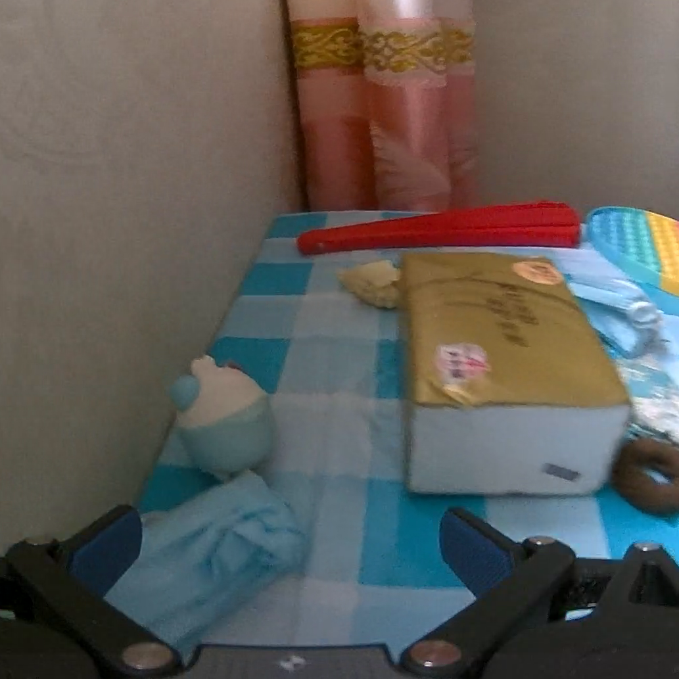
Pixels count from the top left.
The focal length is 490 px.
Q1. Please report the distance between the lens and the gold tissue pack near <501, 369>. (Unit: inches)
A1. 7.2 in

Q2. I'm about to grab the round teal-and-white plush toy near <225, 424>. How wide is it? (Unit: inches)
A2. 2.2 in

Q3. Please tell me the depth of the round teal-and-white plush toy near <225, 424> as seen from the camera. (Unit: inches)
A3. 8.3 in

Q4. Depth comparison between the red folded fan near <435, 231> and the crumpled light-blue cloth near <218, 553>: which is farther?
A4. the red folded fan

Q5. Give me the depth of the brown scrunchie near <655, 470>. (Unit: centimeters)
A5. 19.4 cm

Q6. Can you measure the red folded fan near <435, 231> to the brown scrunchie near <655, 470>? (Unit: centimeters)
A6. 28.7 cm

